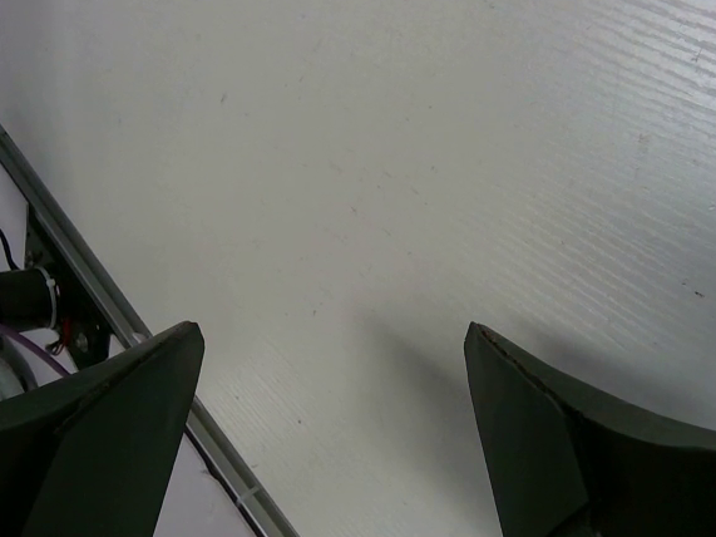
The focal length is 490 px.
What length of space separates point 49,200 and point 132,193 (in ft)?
0.647

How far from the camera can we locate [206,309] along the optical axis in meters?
0.340

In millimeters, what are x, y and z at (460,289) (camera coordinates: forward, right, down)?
(209, 44, 9)

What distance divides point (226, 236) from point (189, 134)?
0.076 m

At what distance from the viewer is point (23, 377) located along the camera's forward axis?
67.2 centimetres

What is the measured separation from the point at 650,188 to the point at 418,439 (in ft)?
0.475

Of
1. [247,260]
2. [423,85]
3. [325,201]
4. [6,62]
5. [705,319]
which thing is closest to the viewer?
[705,319]

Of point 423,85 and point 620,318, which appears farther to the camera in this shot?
point 423,85

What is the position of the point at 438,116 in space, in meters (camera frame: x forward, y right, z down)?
(0.207, 0.034, -0.064)

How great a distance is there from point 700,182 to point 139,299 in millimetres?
388

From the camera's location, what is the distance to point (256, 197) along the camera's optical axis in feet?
0.956

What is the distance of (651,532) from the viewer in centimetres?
6.1

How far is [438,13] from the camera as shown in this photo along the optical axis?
203mm

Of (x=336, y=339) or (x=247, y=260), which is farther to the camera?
(x=247, y=260)

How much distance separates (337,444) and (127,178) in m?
0.277

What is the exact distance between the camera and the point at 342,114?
0.792 ft

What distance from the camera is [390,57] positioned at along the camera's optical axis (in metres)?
0.220

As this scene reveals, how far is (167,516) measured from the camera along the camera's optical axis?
16.07 inches

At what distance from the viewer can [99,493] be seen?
0.089 m

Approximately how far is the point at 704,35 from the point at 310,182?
0.173 m

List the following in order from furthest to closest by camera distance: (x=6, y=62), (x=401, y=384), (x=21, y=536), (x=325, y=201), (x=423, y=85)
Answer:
(x=6, y=62) → (x=325, y=201) → (x=401, y=384) → (x=423, y=85) → (x=21, y=536)

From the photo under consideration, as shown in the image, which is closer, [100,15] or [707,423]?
[707,423]

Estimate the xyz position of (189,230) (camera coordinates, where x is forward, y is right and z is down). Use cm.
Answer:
(34.3, -11.8, -2.7)
